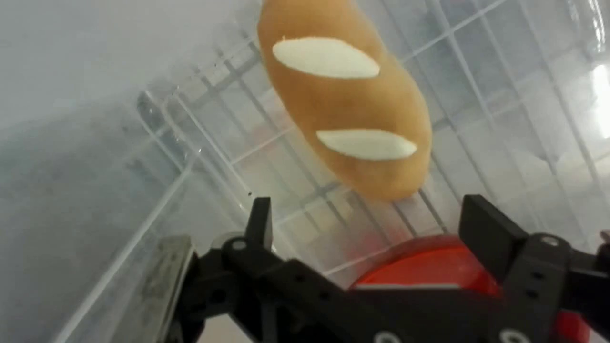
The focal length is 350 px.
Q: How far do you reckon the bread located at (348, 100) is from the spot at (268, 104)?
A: around 80 mm
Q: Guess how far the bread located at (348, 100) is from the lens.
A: around 171 mm
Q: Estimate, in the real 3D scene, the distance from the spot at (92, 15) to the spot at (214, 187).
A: around 135 mm
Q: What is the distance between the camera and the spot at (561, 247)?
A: around 112 mm
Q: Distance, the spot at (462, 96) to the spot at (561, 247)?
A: around 132 mm
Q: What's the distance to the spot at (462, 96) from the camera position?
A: around 221 mm
